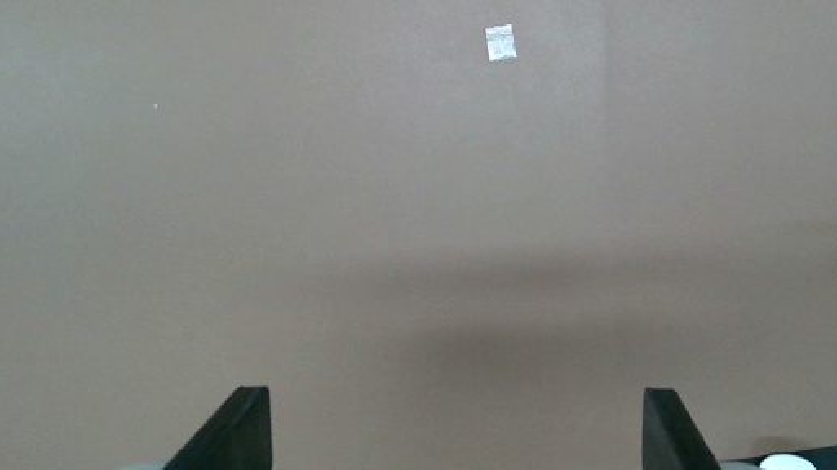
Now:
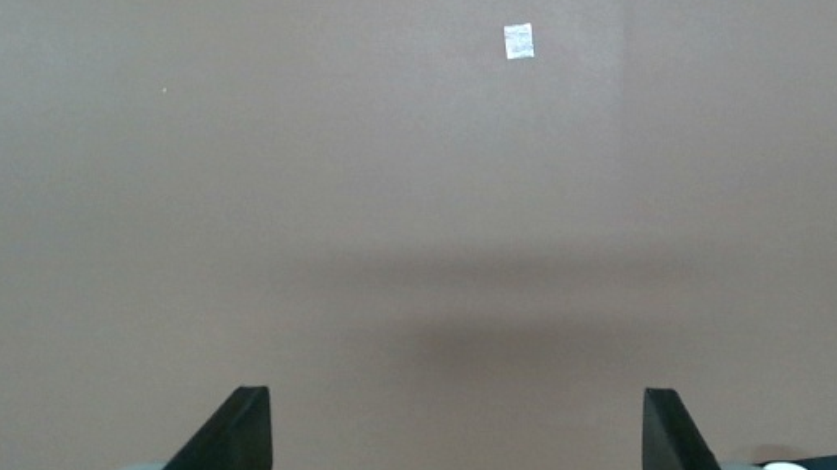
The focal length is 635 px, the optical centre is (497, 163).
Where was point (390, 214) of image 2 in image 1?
[381, 220]
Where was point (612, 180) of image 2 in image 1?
[600, 177]
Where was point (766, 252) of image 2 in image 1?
[757, 243]
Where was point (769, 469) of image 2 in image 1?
[769, 466]
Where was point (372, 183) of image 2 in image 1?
[362, 190]
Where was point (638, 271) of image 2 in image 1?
[630, 267]
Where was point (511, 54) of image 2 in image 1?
[493, 56]
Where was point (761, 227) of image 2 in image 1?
[751, 218]
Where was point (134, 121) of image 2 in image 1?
[127, 138]
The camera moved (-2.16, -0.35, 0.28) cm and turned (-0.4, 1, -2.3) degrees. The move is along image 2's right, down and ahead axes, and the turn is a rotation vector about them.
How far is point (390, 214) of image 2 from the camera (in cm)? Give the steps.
Match in image 1: (381, 220)
Lens distortion: small
With the camera's turn undone = (381, 220) rotated by (0.4, -1, 2.3) degrees = (367, 211)
Shift in x = 367 - 390 = -23 px
Pixels from centre = 367 - 497 = -130 px
Depth = (focal length * move right - pixels from centre * move ahead) / shift = (635 * (-2.16) - (-130) * 0.28) / (-23) = (-1371.6 - (-36.4)) / (-23) = -1335.2 / (-23) = 58.1 cm
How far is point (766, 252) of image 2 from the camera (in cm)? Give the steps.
Match in image 1: (757, 243)
Lens distortion: small
With the camera's turn undone = (757, 243) rotated by (0.4, -1, 2.3) degrees = (741, 248)
Shift in x = 741 - 766 = -25 px
Pixels from centre = 741 - 497 = 244 px
Depth = (focal length * move right - pixels from centre * move ahead) / shift = (635 * (-2.16) - 244 * 0.28) / (-25) = (-1371.6 - 68.32) / (-25) = -1439.92 / (-25) = 57.6 cm
